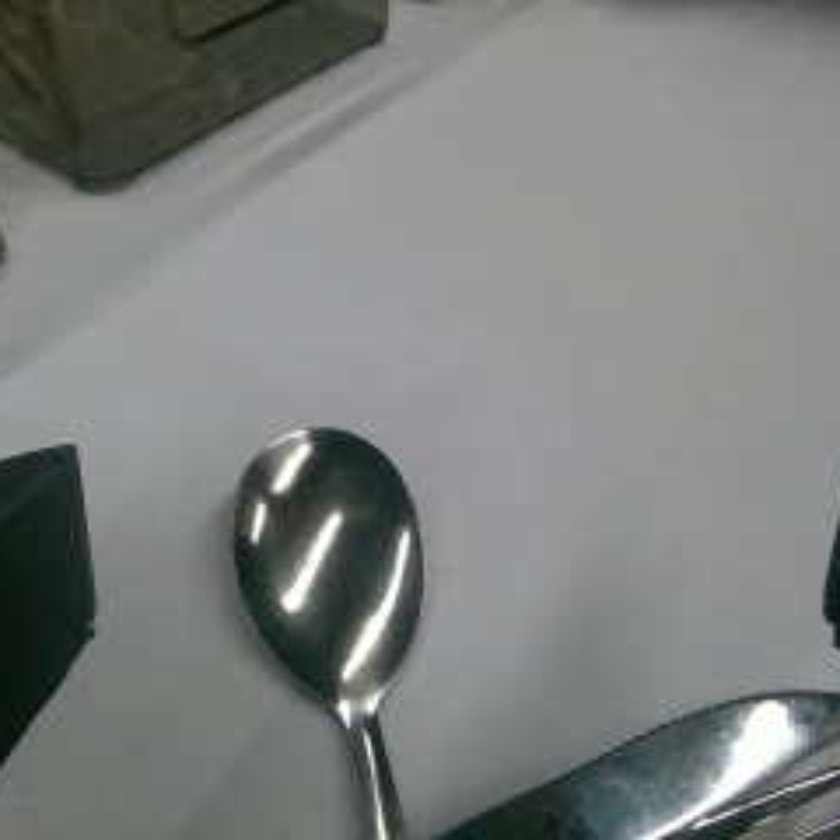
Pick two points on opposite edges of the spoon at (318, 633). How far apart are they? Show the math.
Physical size ≈ 2.7 cm
Endpoints: (260, 633), (411, 633)
Size in the image = 411 − 260 = 151 px
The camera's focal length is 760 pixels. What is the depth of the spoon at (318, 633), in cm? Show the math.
Depth = focal length × physical size ÷ size in the image = 760 × 2.7 ÷ 151 = 13.6 cm
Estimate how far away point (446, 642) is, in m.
0.140
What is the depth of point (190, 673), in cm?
13.2
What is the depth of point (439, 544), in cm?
15.4
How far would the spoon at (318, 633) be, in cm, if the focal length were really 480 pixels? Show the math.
Depth = focal length × physical size ÷ size in the image = 480 × 2.7 ÷ 151 = 8.6 cm
